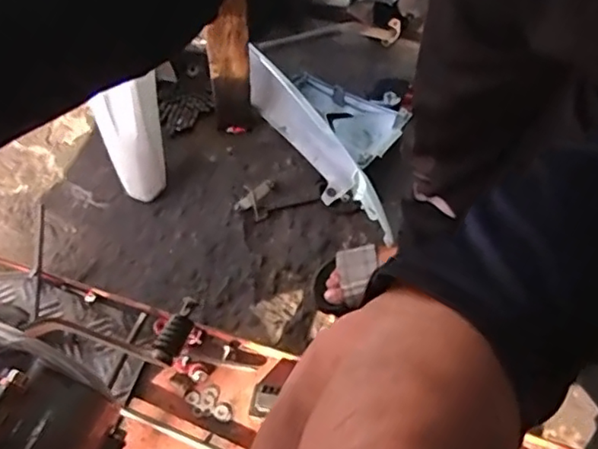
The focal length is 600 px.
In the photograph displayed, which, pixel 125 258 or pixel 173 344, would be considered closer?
pixel 173 344

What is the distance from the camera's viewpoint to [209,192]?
121.4 cm

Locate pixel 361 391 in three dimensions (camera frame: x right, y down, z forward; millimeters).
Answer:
(14, 37, 133)

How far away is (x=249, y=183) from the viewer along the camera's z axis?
49.03 inches

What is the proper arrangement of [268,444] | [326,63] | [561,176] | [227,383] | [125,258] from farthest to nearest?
[326,63] → [125,258] → [227,383] → [561,176] → [268,444]

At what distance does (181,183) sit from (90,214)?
18.6 cm

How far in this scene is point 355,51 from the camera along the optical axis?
1.385 metres

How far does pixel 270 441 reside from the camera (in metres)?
0.170

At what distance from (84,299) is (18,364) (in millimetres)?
397

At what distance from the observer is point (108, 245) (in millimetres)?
1157

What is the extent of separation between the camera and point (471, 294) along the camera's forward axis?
17.9 cm

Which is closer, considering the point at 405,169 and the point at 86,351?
the point at 86,351

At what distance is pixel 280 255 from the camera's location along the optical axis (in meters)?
1.186

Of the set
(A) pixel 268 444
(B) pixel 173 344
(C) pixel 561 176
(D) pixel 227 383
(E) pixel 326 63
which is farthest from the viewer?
(E) pixel 326 63

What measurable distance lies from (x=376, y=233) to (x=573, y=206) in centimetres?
100.2

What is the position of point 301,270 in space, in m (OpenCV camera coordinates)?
(0.005, 0.090, 1.177)

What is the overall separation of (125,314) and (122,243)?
0.511 metres

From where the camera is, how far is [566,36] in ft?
1.765

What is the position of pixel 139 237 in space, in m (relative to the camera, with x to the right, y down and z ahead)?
(-0.307, 0.026, 1.164)

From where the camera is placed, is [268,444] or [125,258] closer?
[268,444]

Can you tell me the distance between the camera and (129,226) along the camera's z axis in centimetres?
118.6

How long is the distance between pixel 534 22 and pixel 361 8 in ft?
2.584

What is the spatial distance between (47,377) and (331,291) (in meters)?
0.841
